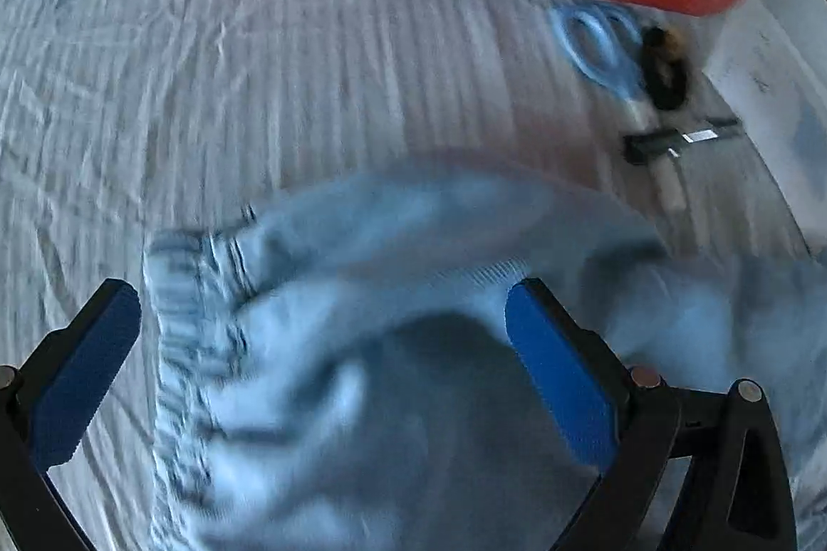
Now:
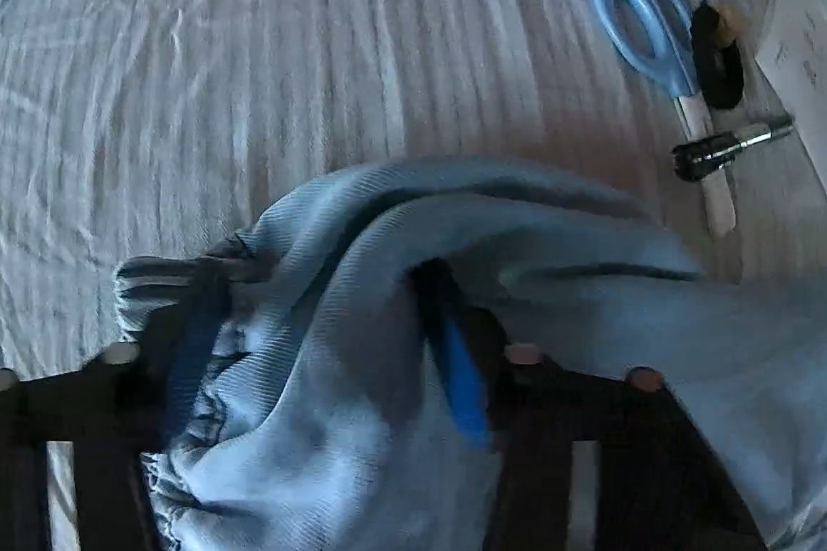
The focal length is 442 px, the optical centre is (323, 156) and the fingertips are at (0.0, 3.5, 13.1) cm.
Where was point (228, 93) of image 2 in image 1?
[264, 91]
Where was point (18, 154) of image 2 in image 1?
[74, 132]
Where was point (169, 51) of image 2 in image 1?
[214, 55]
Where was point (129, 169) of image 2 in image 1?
[178, 146]
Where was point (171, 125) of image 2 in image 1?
[216, 114]
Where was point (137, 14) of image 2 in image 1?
[185, 24]
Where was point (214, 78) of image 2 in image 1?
[252, 78]
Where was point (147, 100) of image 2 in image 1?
[195, 93]
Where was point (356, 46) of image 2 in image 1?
[365, 57]
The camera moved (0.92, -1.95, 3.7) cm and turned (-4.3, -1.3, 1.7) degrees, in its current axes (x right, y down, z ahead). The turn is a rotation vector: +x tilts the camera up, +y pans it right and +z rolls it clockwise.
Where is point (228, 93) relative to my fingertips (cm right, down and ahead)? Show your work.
In image 1: (264, 91)
Lens distortion: small
Corrected for the turn = (264, 91) rotated by (4.3, 1.3, -1.7) degrees = (271, 59)
Shift in x = 271 - 228 = 43 px
Pixels from centre = 271 - 323 = -52 px
Depth = (focal length * move right - pixels from centre * move ahead) / shift = (442 * 0.92 - (-52) * 3.7) / 43 = (406.64 - (-192.4)) / 43 = 599.04 / 43 = 13.9 cm
Right of the camera = (x - centre x) * depth / focal length = (228 - 323) * 13.9 / 442 = -3.0 cm
Down from the camera = (y - centre y) * depth / focal length = (93 - 156) * 13.9 / 442 = -2.0 cm
From the fingertips = (right, down, depth) - fingertips = (-3.0, -2.0, 13.9) - (0.0, 3.5, 13.1) = (-3.0, -5.5, 0.8) cm
Is that point where the fingertips would close? no
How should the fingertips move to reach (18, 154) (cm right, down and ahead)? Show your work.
In image 1: (74, 132)
Lens distortion: too large to triangulate
Depth: about 14.5 cm
Right of the camera: about -12.1 cm
Down from the camera: about -0.1 cm
From the fingertips = (right, down, depth) - fingertips = (-12.1, -0.1, 14.5) - (0.0, 3.5, 13.1) = (-12.1, -3.6, 1.4) cm
Is that point where the fingertips would close? no
